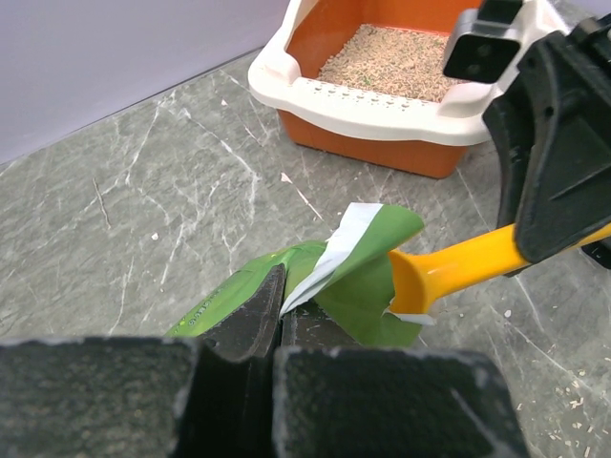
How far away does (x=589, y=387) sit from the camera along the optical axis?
0.315 m

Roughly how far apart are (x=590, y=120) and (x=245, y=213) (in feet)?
1.145

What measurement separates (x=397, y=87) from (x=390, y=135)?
7.40 inches

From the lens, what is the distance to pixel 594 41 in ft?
0.637

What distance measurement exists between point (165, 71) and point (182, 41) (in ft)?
0.186

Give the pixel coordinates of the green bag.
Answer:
[355,279]

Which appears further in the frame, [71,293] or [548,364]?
[71,293]

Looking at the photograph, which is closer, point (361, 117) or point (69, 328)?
point (361, 117)

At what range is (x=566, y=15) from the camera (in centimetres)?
62.3

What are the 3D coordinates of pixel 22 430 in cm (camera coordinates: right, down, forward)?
(-2.2, 1.6, 3.0)

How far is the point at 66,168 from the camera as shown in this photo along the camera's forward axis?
0.543 m

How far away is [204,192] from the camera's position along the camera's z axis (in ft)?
1.600

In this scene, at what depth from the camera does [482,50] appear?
248 millimetres

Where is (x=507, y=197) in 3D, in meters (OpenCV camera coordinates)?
(0.123, -0.020, 0.224)

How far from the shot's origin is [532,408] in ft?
1.020

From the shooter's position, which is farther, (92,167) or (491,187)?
(92,167)

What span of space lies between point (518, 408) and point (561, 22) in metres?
0.291

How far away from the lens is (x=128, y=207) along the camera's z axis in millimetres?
487
